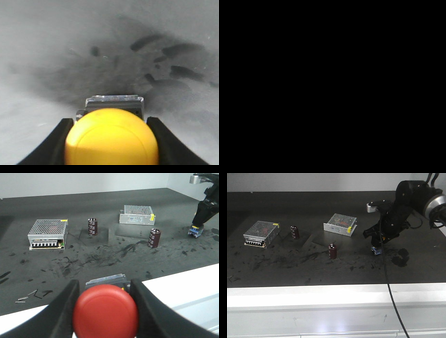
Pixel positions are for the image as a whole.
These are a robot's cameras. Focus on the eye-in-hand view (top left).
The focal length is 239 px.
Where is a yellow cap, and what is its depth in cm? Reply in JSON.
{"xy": [111, 154], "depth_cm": 9.4}
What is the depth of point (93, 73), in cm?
17.9
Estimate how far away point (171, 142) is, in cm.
9.2
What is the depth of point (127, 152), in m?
0.095
